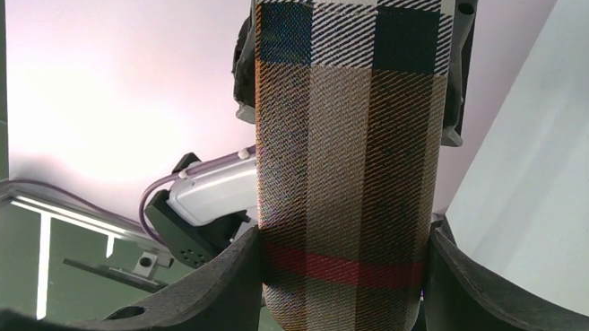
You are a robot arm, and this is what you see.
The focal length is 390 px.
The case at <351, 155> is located 4.9 centimetres from the end effector's fingertips.
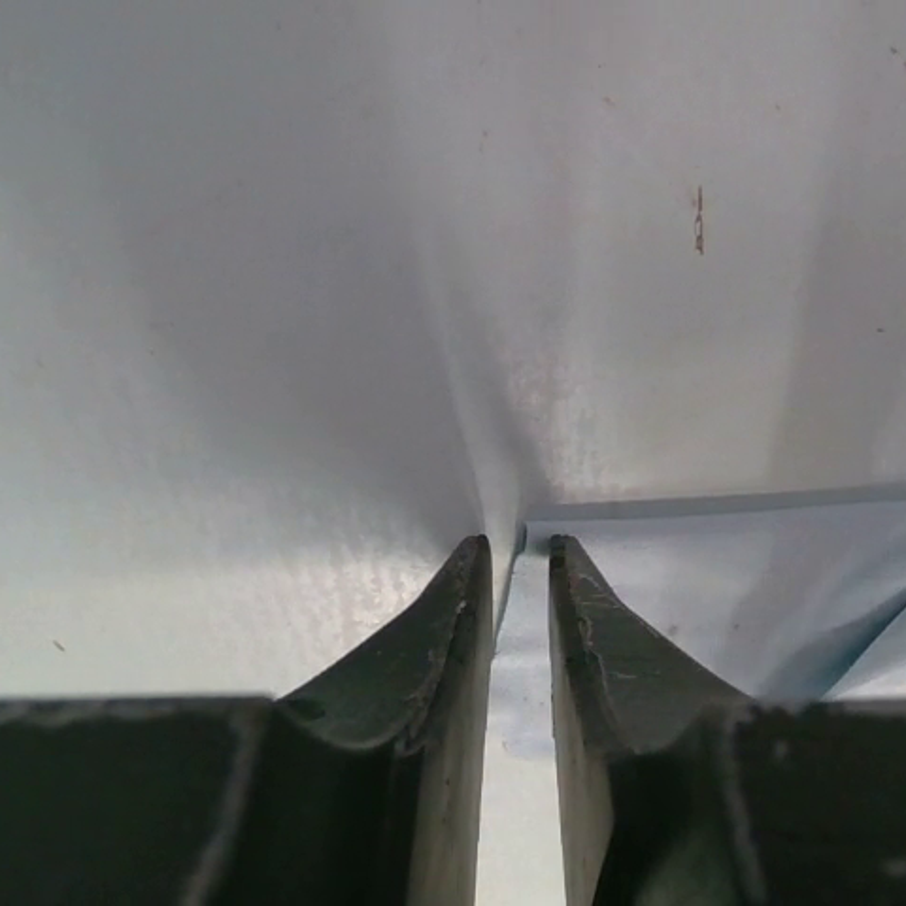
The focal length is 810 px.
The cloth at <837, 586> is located 8.1 centimetres from the end effector's fingertips.
